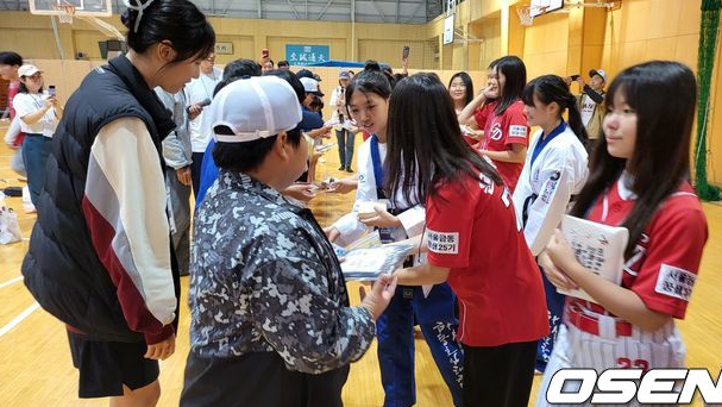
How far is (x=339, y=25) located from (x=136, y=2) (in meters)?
22.9

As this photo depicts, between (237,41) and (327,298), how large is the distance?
78.1 ft

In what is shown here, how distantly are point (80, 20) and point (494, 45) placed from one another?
669 inches

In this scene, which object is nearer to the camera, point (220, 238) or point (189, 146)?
point (220, 238)

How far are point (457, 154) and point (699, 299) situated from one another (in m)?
3.38

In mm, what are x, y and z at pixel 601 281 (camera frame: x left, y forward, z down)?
(-630, 1344, 204)

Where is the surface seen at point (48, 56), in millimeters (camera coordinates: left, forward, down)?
(13397, 22547, -6292)

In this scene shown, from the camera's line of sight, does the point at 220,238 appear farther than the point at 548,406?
No

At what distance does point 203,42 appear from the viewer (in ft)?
5.34

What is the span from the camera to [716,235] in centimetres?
577

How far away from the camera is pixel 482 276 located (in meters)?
1.71

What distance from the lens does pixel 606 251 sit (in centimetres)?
134

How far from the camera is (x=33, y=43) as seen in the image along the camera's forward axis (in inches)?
876

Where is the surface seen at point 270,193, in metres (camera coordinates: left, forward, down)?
(0.20, 1.17, -0.02)

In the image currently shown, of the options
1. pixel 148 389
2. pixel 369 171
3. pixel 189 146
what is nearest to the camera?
pixel 148 389

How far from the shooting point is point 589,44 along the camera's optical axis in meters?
11.6

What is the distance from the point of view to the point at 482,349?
1.76 meters

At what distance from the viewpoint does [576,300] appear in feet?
5.02

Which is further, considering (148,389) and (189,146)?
(189,146)

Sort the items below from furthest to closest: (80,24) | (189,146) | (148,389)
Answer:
(80,24) > (189,146) > (148,389)

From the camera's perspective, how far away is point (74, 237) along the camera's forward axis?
154 centimetres

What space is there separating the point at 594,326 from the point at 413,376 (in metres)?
1.25

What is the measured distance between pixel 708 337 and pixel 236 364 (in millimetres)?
3441
